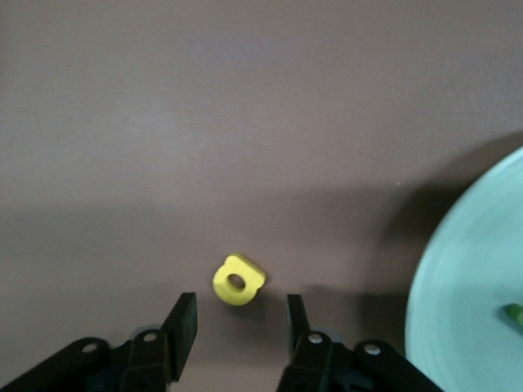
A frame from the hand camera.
1. What direction, left or right, puts the gripper in line with the green plate at (474,278)?
1) right
2) left
1
2. End effector frame, image vertical: up or down toward the green plate at (474,278)?
1) up
2) down
1
3. i need the depth for the green plate at (474,278)
1) 9.1in
2) 13.6in
3) 20.4in
4) 6.1in
4
